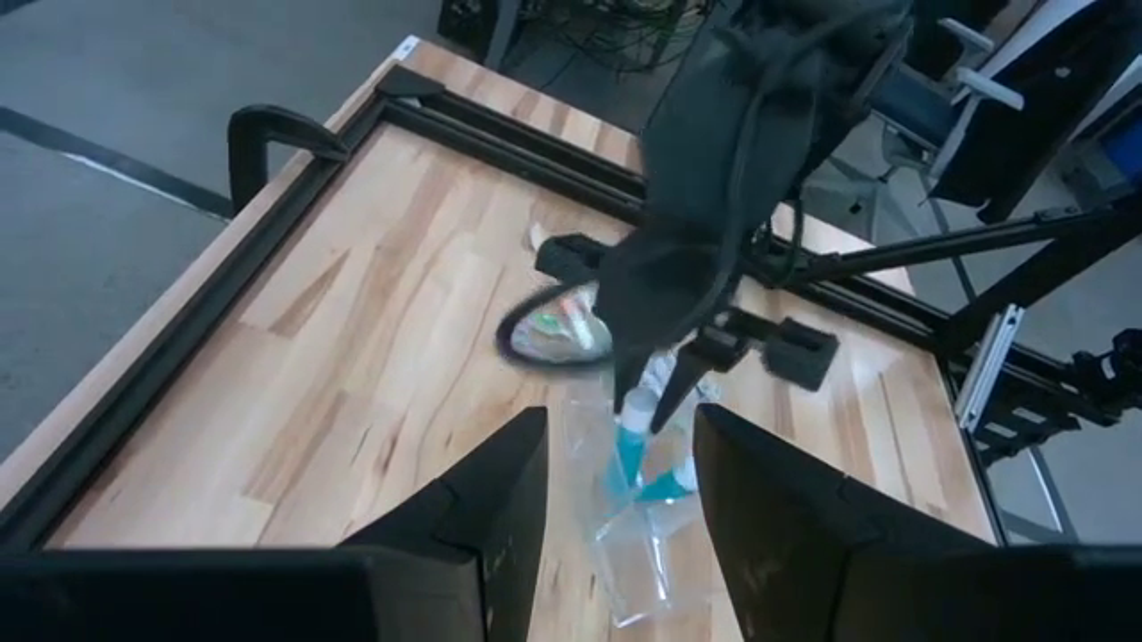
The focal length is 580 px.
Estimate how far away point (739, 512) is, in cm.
8.4
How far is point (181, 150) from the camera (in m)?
1.542
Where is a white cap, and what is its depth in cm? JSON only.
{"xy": [639, 402], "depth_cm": 36.5}
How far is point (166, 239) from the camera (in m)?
1.380
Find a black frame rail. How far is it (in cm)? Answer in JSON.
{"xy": [411, 104], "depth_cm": 61.9}
